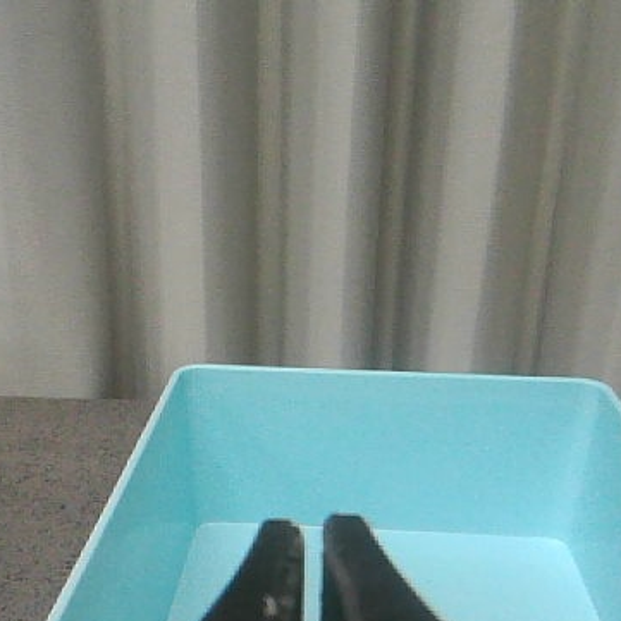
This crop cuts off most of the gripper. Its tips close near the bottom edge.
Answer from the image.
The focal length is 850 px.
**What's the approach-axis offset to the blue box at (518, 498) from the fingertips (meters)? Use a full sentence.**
Ignoring sideways offset, the blue box at (518, 498) is ahead of the fingertips along the gripper's axis by 0.336 m.

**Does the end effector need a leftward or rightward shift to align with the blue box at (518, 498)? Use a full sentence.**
For alignment with the blue box at (518, 498), the direction of travel is right.

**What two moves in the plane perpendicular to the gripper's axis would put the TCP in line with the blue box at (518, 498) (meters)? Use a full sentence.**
Aligning the claw with the blue box at (518, 498) in gripper coordinates takes 0.125 m right and 0.164 m down.

